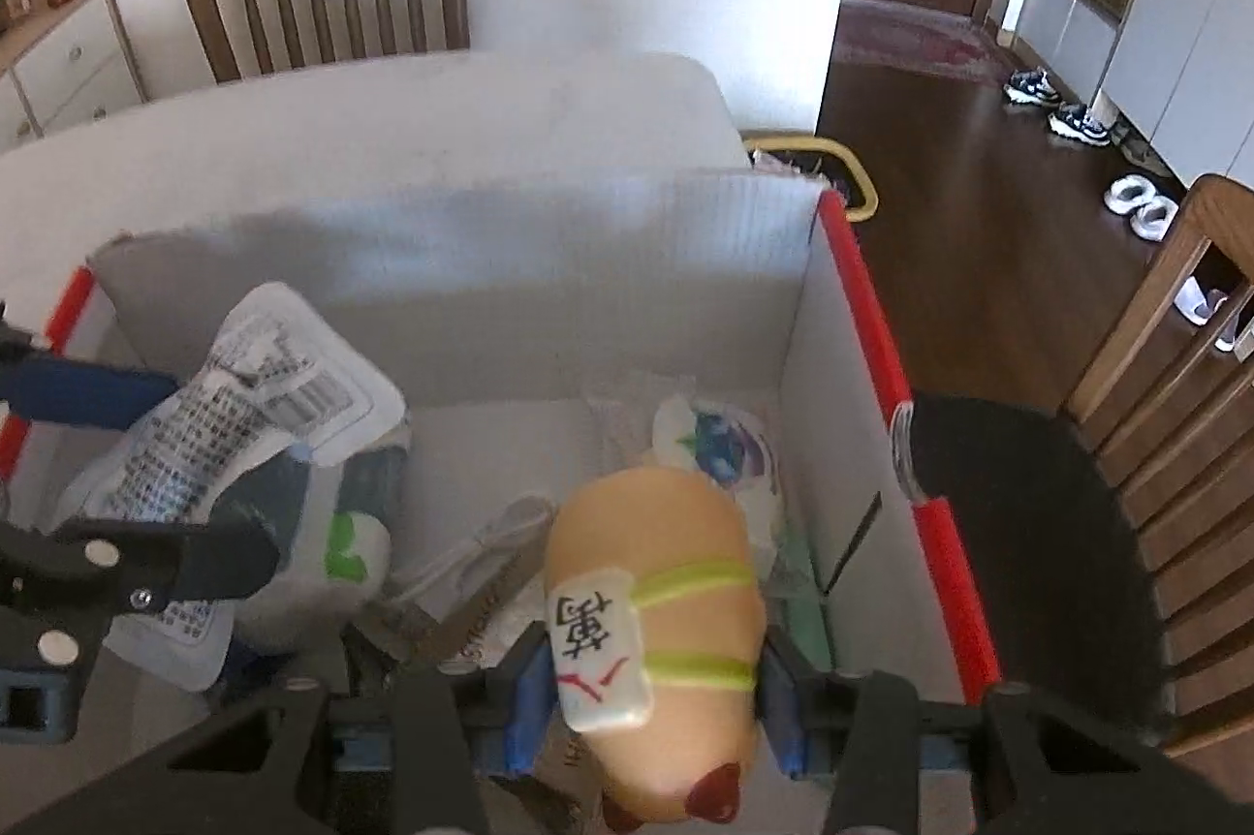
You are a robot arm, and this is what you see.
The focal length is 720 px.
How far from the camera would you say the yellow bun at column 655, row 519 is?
The camera is 12.8 cm from the yellow bun at column 655, row 519.

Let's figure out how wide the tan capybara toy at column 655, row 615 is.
Looks like 3.6 cm.

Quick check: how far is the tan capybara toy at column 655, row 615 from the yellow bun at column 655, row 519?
~1.9 cm

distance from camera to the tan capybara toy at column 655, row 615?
The camera is 11.5 cm from the tan capybara toy at column 655, row 615.

